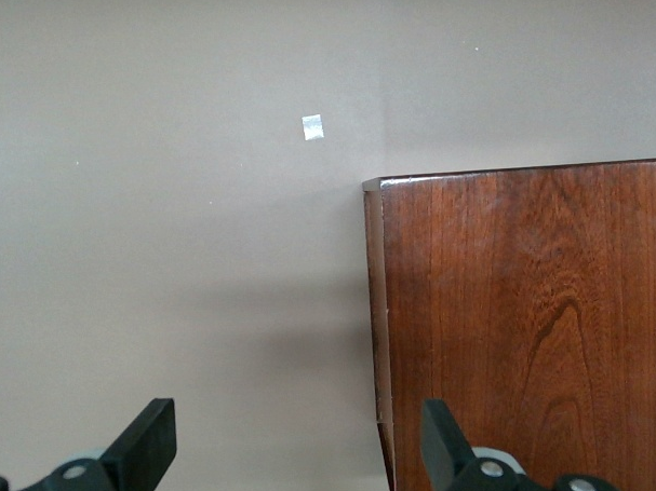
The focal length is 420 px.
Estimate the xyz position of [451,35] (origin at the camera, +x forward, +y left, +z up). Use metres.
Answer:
(0.527, -0.155, 0.265)

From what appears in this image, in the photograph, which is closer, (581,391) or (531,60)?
(581,391)

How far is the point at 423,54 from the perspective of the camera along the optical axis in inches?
20.87

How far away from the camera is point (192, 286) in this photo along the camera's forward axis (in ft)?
1.86

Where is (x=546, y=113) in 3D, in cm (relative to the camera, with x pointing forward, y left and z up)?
(53.9, -28.1, 17.0)

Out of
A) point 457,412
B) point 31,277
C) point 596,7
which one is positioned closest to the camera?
point 457,412

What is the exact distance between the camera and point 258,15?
1.719 feet

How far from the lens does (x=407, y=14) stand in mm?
524

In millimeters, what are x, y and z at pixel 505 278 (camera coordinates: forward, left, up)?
(354, -150, -28)

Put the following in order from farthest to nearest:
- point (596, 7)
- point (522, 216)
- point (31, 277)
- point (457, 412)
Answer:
1. point (31, 277)
2. point (596, 7)
3. point (457, 412)
4. point (522, 216)

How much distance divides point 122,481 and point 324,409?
1.655ft

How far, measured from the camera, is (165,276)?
565 mm

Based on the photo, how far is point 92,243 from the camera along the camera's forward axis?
0.56 m

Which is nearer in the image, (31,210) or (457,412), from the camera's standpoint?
(457,412)

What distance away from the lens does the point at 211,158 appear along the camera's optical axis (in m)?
0.55

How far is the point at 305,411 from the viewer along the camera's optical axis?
0.59 m

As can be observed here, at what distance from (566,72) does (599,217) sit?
11.08 inches

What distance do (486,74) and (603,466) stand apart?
449mm

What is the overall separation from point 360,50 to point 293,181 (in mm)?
186

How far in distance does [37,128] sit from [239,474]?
1.802ft

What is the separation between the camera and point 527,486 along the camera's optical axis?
0.10 meters

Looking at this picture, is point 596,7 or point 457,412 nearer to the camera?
point 457,412

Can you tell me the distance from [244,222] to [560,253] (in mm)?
369
